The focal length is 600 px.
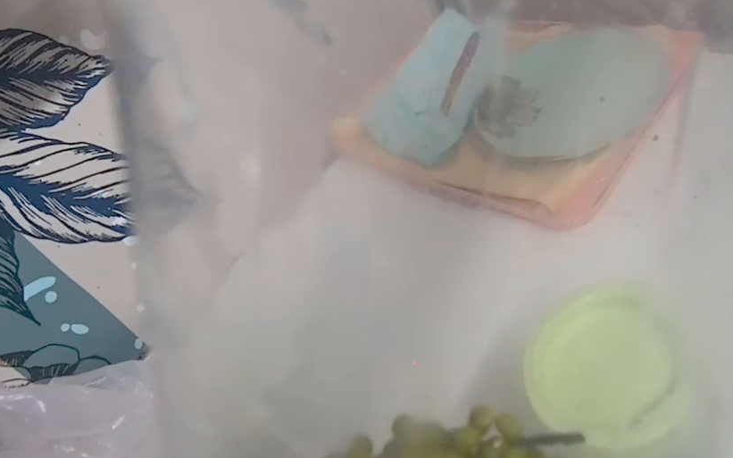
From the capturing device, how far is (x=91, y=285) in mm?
626

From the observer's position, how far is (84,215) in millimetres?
609

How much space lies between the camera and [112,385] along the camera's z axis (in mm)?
223

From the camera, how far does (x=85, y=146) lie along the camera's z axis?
0.597 m

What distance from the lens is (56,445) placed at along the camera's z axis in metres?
0.192

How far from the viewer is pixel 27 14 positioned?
54.6 cm

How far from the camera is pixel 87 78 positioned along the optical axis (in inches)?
23.10

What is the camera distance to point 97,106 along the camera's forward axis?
597mm

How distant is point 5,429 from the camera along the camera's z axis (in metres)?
0.185
